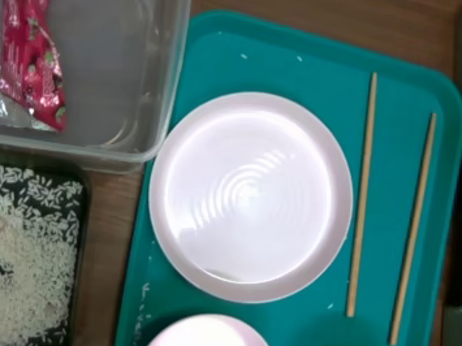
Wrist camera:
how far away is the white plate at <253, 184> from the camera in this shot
39 cm.
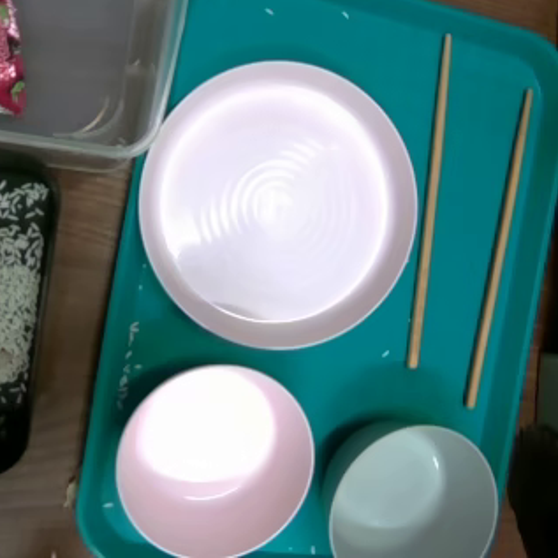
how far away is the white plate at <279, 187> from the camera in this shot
39 cm.
